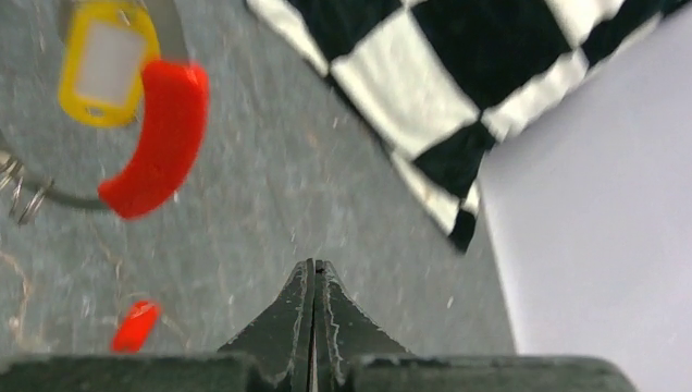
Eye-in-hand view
[request] Answer this for the image: point [425, 114] closer to the camera than point [72, 151]? Answer yes or no.
[reply] No
[request] How far is point [568, 38] from me, looking through this camera? A rough figure will do. Tell me briefly.
[reply] Seen from the camera, point [568, 38] lies at a depth of 57 centimetres.
[request] For this image, is the camera closer to point [665, 125] or not, when compared with point [0, 17]? Answer yes or no.
[reply] No
